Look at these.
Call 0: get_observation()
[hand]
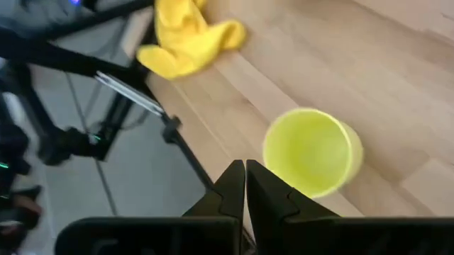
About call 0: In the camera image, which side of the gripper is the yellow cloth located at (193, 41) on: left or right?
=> Left
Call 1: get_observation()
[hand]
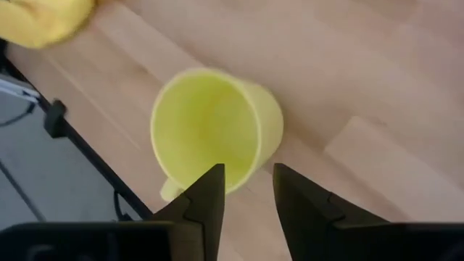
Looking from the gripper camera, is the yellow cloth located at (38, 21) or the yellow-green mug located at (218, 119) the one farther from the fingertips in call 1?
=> The yellow cloth
